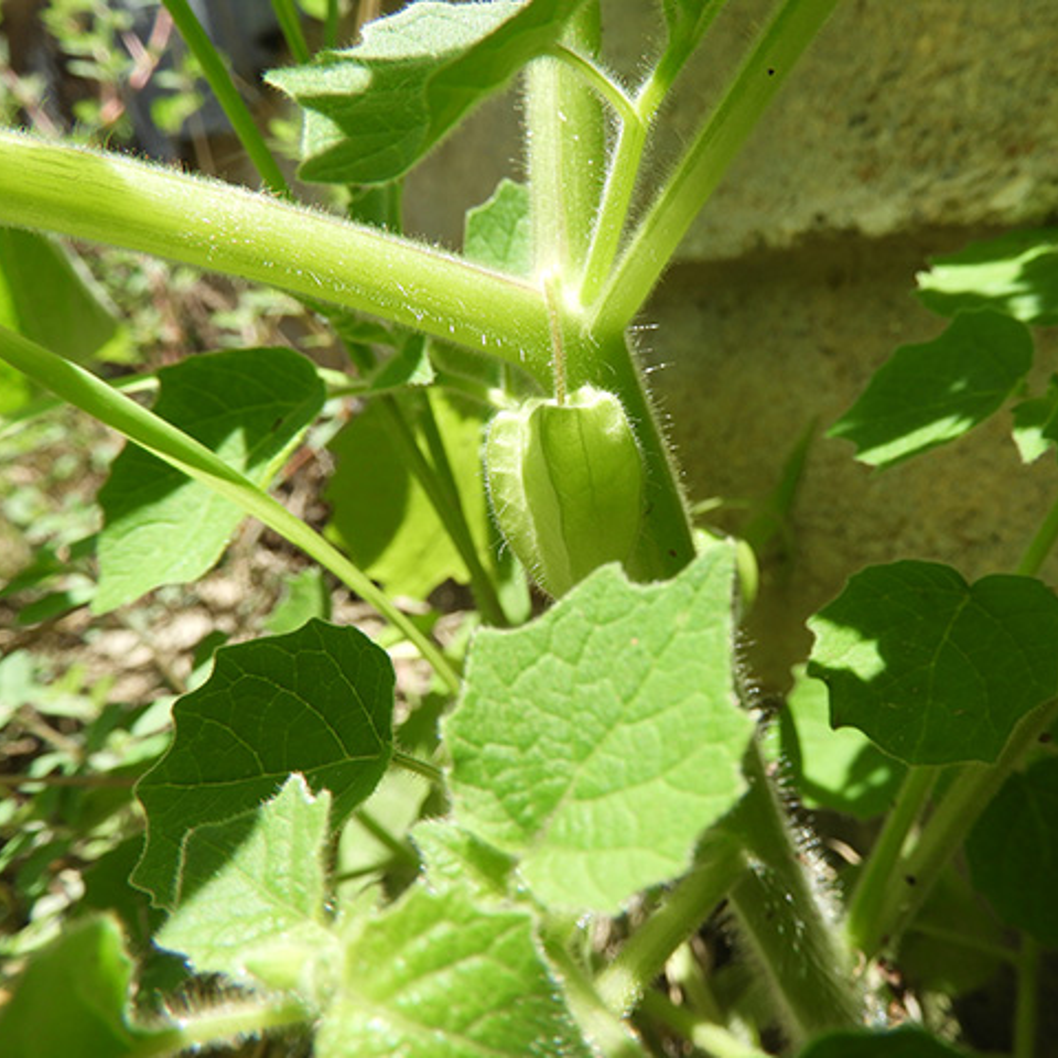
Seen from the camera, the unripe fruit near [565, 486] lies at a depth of 182 mm.
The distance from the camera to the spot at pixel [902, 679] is 203 mm.
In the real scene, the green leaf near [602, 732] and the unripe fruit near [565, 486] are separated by 47 mm, point to point.
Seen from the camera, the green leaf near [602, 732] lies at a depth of 144 mm.
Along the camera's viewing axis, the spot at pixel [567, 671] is 147 mm out.
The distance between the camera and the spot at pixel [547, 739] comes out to 147 mm.
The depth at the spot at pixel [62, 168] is 173 mm.
